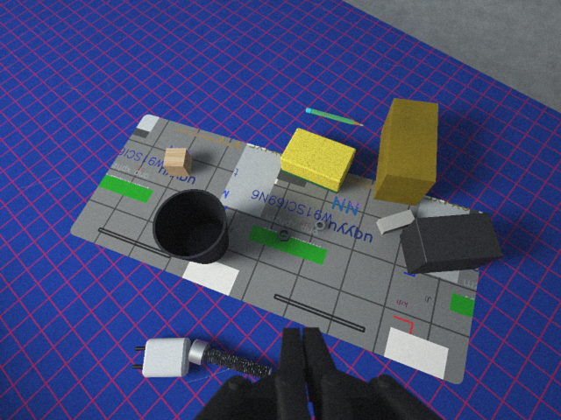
Question: Give me the depth of the cup at 192,227. No need to be exact.
Answer: 0.43 metres.

Question: How far is the nut at 284,238 from me, looking through this camera? No need to be exact.
Answer: 0.42 metres.

Question: Find the difference in distance from the camera, the block at 395,221 versus the plug at 165,357. No need to be exact.
Answer: 0.06 metres.

